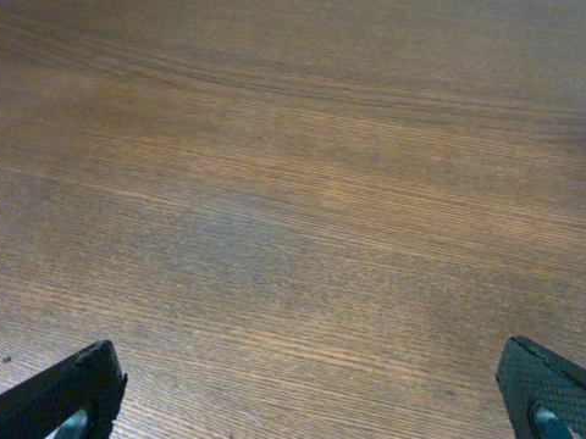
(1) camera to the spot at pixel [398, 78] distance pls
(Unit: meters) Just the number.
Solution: 0.30
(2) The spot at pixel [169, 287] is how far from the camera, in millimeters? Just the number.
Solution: 238
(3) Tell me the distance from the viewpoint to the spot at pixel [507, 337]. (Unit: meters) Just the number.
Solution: 0.20
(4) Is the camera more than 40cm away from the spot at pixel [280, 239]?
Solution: No.
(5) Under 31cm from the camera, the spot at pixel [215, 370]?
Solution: Yes.
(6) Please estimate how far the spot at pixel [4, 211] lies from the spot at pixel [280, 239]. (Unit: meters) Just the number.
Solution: 0.19
